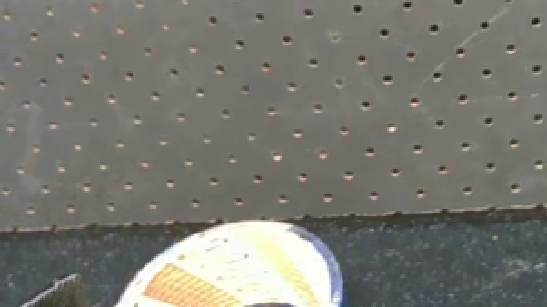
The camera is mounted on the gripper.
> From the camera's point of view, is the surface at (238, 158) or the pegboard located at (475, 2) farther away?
Farther: the surface at (238, 158)
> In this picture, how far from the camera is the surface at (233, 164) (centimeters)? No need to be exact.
It's about 35 cm away.
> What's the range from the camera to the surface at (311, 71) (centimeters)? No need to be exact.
Depth: 32 cm.
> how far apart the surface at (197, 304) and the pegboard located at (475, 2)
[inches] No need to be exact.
About 8 in.
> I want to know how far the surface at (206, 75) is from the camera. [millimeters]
Maybe 331 mm.
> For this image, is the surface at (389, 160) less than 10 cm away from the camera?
no
